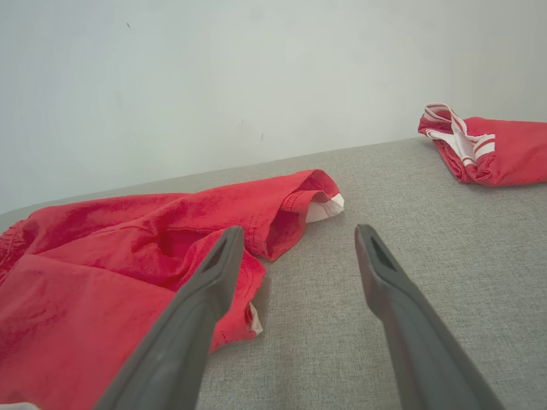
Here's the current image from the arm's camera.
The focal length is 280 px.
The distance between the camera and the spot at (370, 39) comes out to 499 mm.
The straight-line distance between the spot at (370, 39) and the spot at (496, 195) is 394 mm.
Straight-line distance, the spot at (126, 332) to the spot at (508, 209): 308 mm.
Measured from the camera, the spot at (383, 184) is 295 mm away.
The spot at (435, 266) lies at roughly 186 mm from the camera.
